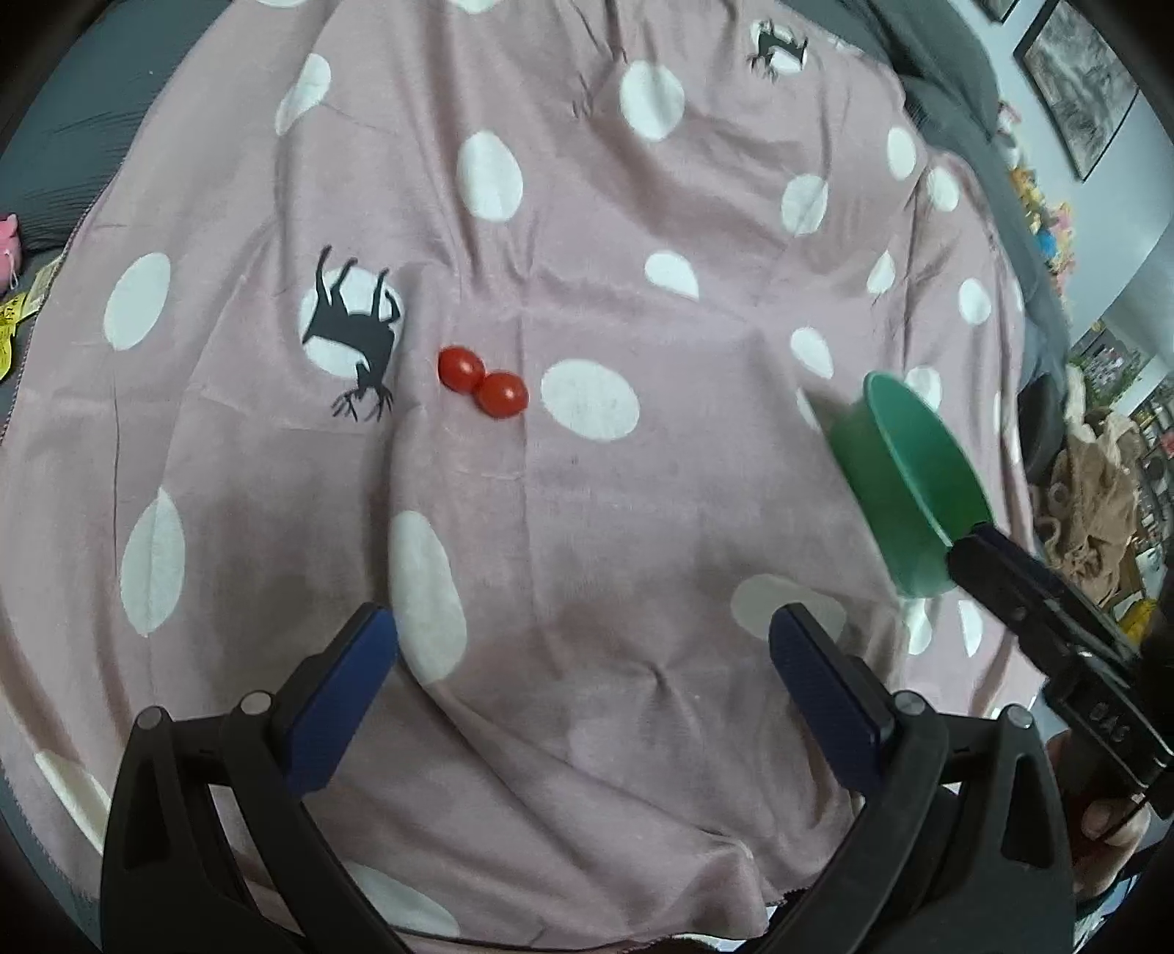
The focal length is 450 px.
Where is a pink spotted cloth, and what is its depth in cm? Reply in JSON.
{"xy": [687, 236], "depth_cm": 38.0}
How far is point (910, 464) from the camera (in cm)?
38.5
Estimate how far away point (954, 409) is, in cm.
47.7
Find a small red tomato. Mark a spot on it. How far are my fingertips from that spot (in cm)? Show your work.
Where the fingertips would meet: at (586, 597), depth: about 13.1 cm
Small red tomato: at (503, 395), depth: about 24.6 cm
Ahead = object depth - fingertip depth = 24.6 - 13.1 = 11.5 cm
Right of the fingertips: about -4.7 cm
Down from the fingertips: about -8.1 cm
Distance = sqrt(ahead^2 + right^2 + down^2) = sqrt(11.5^2 + (-4.7)^2 + (-8.1)^2) = 14.8 cm
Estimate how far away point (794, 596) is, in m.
0.238
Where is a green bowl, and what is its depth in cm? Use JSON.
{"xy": [890, 485], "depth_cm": 25.3}
